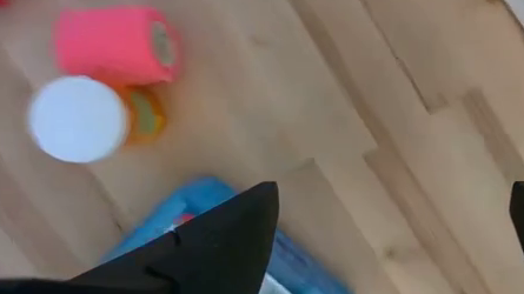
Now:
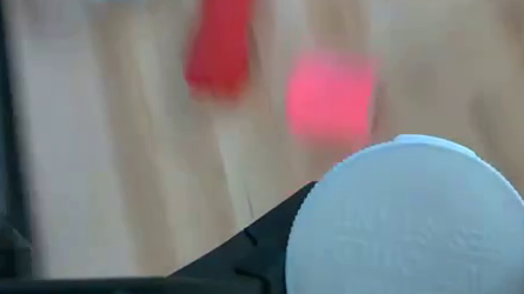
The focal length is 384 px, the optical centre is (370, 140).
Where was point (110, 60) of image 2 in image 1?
out of view
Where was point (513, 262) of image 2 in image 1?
moved
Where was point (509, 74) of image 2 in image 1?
out of view
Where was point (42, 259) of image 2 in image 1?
out of view
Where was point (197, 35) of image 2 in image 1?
out of view
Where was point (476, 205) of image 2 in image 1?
moved
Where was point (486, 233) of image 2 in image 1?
moved
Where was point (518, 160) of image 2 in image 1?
[324, 11]
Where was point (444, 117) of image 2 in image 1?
out of view
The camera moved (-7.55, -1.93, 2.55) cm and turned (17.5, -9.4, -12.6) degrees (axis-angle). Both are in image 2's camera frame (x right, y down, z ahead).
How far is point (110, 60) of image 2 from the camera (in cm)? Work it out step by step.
In image 1: out of view, so can't triangulate
Depth ≈ 29.0 cm
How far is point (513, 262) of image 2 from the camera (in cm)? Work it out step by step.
In image 1: it moved, so can't triangulate
Depth ≈ 6.5 cm
